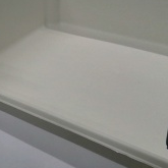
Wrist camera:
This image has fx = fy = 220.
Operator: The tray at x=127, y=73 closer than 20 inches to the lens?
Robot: Yes.
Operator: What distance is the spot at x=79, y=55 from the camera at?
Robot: ~10.7 inches.
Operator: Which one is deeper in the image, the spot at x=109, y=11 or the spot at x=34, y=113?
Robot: The spot at x=109, y=11.
